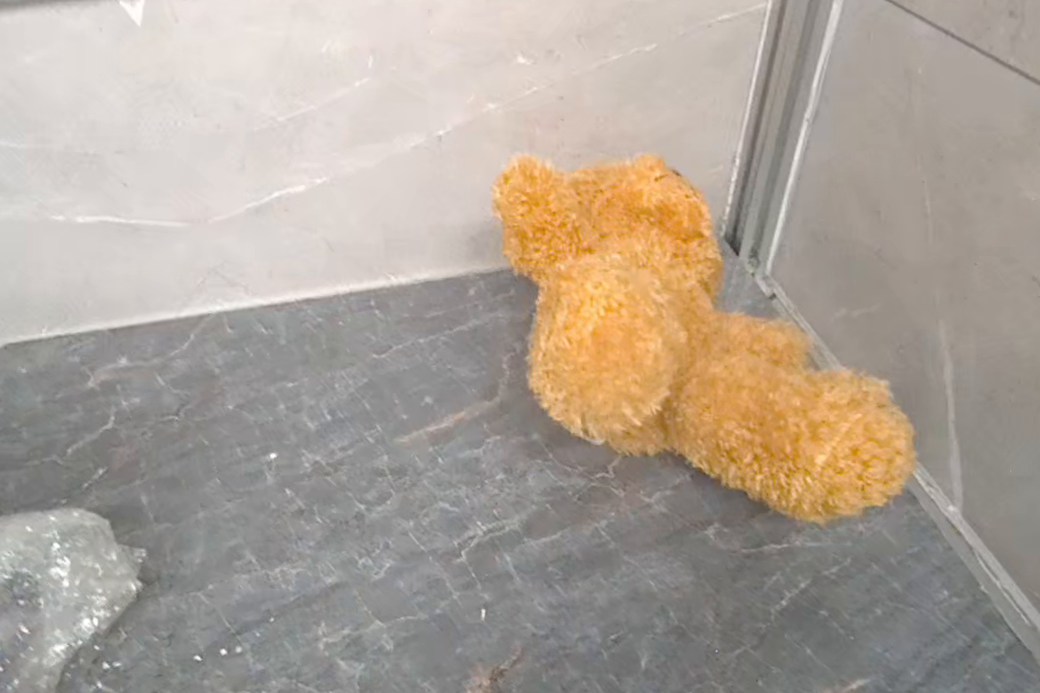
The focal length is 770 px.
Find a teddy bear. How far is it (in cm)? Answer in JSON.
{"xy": [657, 374], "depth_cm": 32.3}
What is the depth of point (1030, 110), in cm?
40.6
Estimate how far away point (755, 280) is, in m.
0.638
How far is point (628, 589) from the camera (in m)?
0.412
